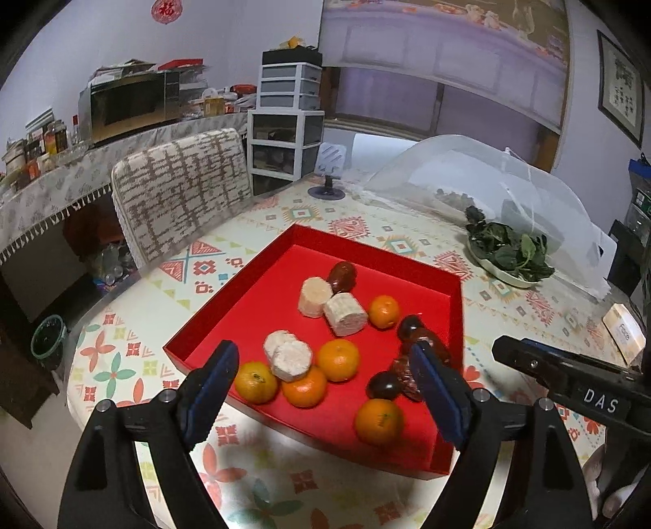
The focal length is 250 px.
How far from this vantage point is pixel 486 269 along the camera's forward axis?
367mm

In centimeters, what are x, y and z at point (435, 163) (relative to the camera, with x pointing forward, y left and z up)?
(49.2, -25.3, 25.5)

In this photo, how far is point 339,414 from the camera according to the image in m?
0.177

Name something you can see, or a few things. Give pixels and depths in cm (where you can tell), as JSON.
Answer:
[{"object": "phone stand", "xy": [330, 171], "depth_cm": 48.0}, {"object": "red tray", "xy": [261, 265], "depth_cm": 28.2}, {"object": "clear mesh food cover", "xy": [468, 179]}, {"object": "fabric chair", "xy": [179, 191], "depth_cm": 48.4}]

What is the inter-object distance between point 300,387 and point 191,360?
0.353 ft

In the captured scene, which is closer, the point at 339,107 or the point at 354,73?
the point at 354,73

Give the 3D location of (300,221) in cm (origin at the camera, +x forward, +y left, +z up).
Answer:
(41.6, 4.0, 9.0)

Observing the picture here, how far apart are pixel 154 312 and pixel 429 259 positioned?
1.272 feet

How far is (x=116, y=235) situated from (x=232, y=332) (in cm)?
121.2

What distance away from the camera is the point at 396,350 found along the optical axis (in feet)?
0.753

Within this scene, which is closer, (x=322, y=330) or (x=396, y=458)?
(x=396, y=458)

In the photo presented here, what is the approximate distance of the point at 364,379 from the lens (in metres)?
0.203

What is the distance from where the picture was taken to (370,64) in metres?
1.058

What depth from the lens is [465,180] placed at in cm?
50.3

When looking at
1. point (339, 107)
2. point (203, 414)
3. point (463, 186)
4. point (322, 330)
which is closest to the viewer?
point (203, 414)

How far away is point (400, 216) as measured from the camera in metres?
0.479

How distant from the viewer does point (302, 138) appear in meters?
1.258

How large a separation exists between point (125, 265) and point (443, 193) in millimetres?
1413
